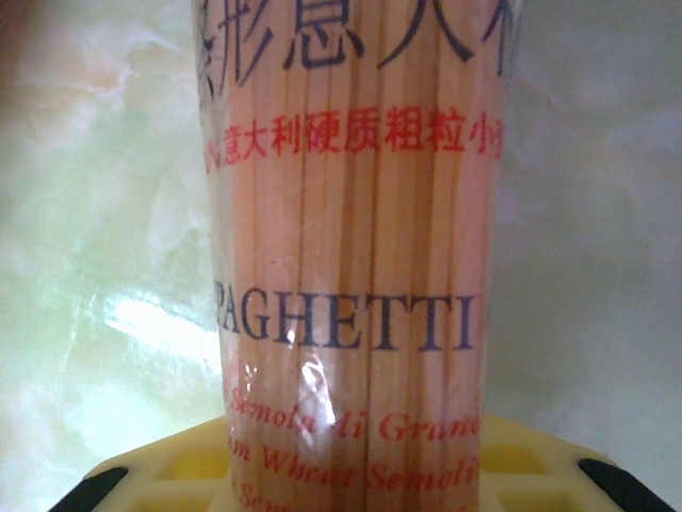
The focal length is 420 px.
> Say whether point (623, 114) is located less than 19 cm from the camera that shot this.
Yes.
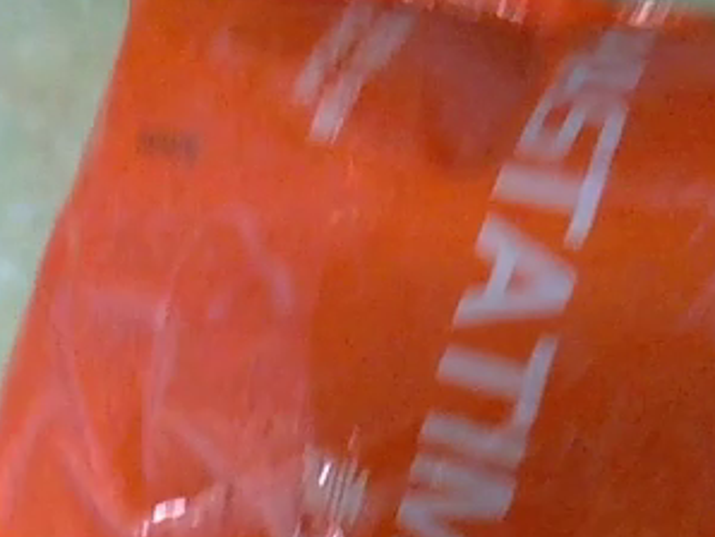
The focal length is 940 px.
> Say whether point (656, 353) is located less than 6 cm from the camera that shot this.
No.
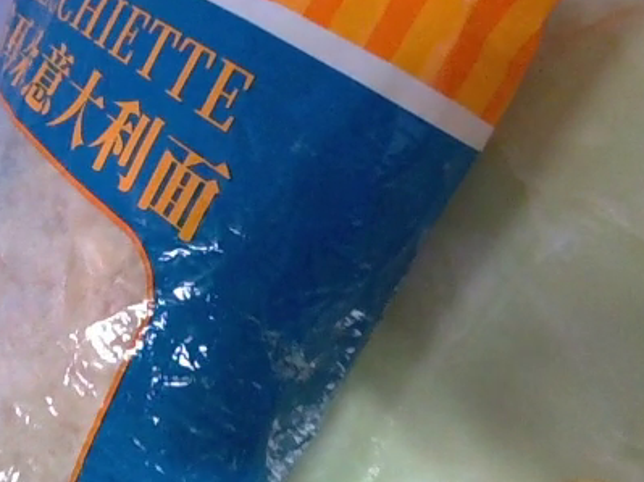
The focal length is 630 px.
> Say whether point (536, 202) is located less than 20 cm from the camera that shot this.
Yes.
